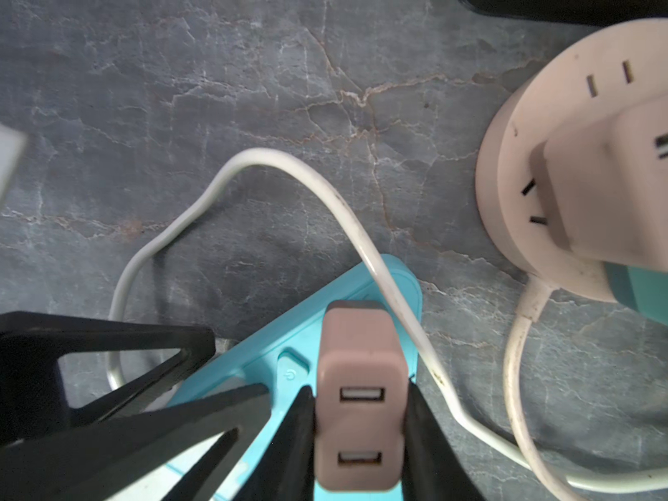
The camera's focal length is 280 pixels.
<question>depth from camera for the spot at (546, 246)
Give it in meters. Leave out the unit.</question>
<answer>0.110</answer>
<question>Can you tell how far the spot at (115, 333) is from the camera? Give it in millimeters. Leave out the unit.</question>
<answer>122</answer>
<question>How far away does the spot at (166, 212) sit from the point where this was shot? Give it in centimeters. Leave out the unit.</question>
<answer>16.9</answer>
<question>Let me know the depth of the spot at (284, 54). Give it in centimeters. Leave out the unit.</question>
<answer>14.6</answer>
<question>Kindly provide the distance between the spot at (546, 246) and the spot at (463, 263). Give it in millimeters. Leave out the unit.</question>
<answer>39</answer>
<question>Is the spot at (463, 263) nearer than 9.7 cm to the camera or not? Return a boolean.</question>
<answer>false</answer>
